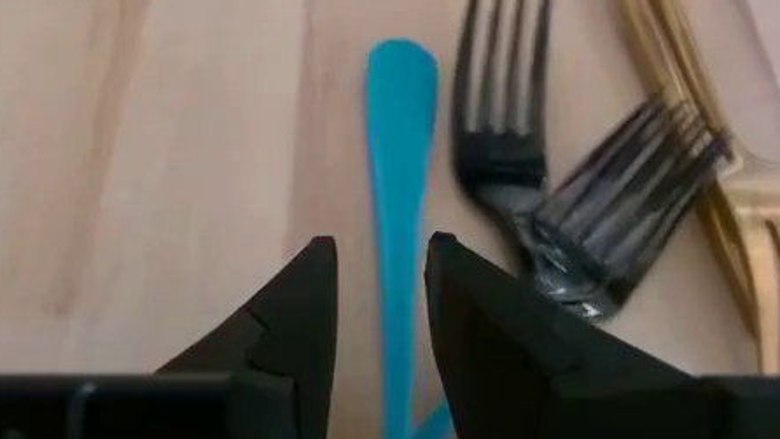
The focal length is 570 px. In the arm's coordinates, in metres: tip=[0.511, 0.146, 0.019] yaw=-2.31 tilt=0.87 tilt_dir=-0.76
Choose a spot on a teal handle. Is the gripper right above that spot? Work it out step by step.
Teal handle: at (397, 219)
Going straight down, the gripper lands at: (378, 287)
Offset right in the picture ≈ 0.005 m
Offset up in the picture ≈ 0.017 m
Picture right, in the arm's axes = (cos(yaw), sin(yaw)) = (cos(-2.31), sin(-2.31)) = (-0.674, -0.739)
Picture up, in the arm's axes = (-sin(yaw), cos(yaw)) = (0.739, -0.674)
Move = offset right × picture right + offset up × picture up = 0.005 × (-0.674, -0.739) + 0.017 × (0.739, -0.674) = (0.009, -0.015) m
Target = tip + move = (0.511, 0.146) + (0.009, -0.015) = (0.520, 0.131) m
Length of the move = √(0.009² + (-0.015)²) = 0.017 m
Lined up (within 0.02 m)? 0.017 < 0.02, so yes
